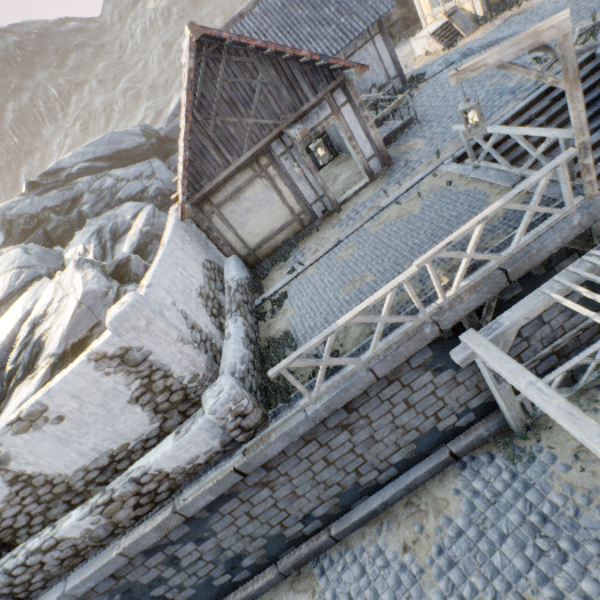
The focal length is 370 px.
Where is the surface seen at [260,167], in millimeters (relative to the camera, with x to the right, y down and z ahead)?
(-1163, -3795, 10333)

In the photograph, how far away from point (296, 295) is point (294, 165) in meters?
3.52

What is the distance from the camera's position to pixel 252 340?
8.71 m

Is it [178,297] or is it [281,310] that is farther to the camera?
[281,310]

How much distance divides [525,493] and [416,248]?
16.7 ft

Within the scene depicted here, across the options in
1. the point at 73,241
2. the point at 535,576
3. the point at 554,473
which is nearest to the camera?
the point at 535,576

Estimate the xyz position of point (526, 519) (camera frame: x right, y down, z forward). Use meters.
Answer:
(4.00, 3.89, 6.79)

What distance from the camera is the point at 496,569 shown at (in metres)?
6.55

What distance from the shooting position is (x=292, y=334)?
27.8 feet

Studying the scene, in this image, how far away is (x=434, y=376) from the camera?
24.0 feet

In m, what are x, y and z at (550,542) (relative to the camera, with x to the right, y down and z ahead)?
(4.17, 4.05, 6.42)

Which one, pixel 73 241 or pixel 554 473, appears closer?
pixel 554 473

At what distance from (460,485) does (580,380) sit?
322 cm

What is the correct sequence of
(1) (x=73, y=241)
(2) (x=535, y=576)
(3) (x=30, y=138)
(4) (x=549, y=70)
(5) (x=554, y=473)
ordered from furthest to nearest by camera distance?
(3) (x=30, y=138)
(1) (x=73, y=241)
(4) (x=549, y=70)
(5) (x=554, y=473)
(2) (x=535, y=576)

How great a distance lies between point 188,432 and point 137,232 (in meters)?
13.4

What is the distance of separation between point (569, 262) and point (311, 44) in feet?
39.8

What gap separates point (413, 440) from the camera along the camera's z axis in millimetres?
7780

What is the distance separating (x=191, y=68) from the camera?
8027mm

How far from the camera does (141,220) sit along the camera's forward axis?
60.1 ft

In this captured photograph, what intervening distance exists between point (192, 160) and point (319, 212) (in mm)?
4111

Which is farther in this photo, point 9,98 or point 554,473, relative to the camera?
point 9,98

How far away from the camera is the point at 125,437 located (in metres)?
7.39

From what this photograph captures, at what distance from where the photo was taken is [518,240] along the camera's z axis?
250 inches
